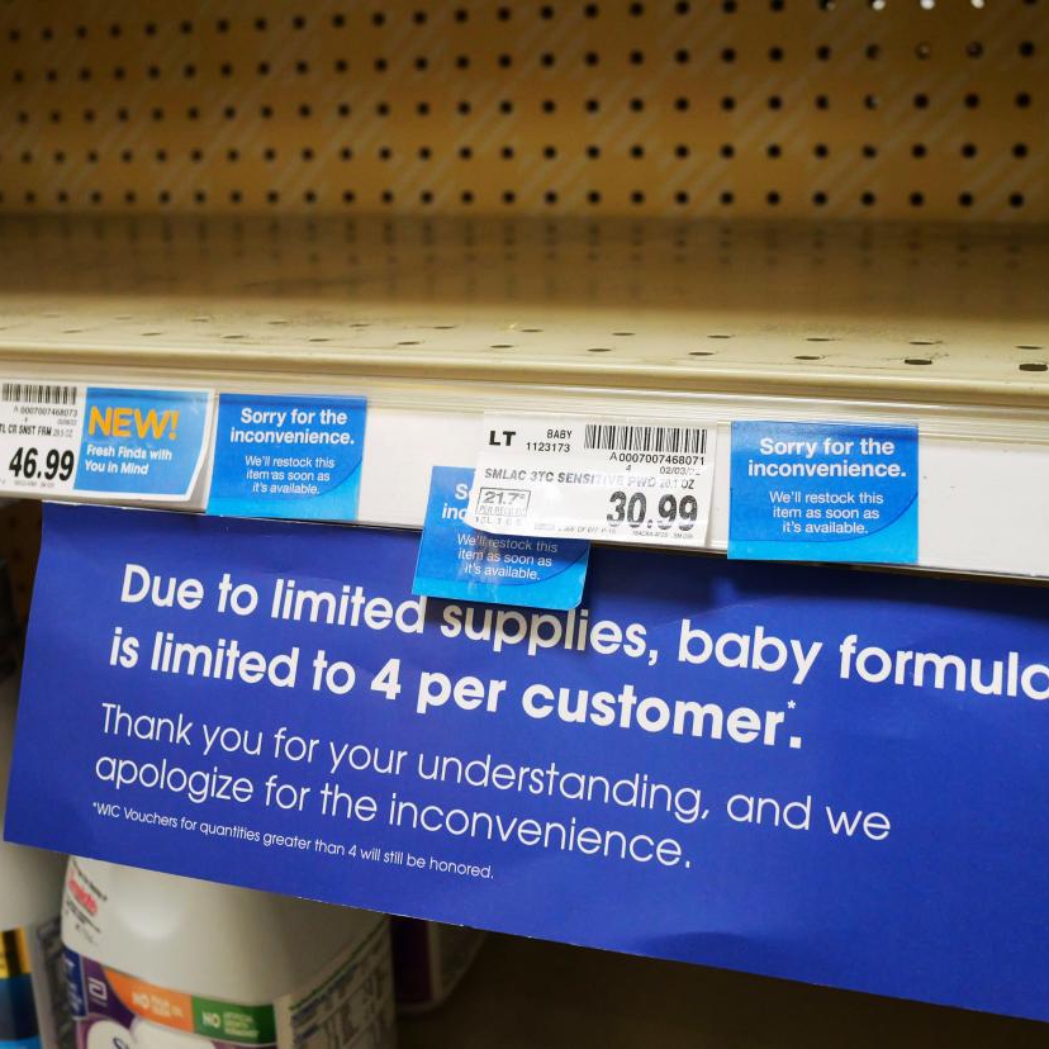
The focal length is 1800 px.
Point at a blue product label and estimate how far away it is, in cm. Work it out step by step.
Pixel: (825, 493)
Edge pixels: (731, 490), (917, 494)
Span in pixels = √((917 − 731)² + (494 − 490)²) = 186 px
Physical span ≈ 4.0 cm
Depth = focal length × physical span / span in pixels = 1800 × 4.0 / 186 = 38.7 cm
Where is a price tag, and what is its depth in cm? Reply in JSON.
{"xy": [75, 437], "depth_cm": 43.2}
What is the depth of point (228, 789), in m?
0.44
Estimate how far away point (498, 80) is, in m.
0.68
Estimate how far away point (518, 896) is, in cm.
42.3
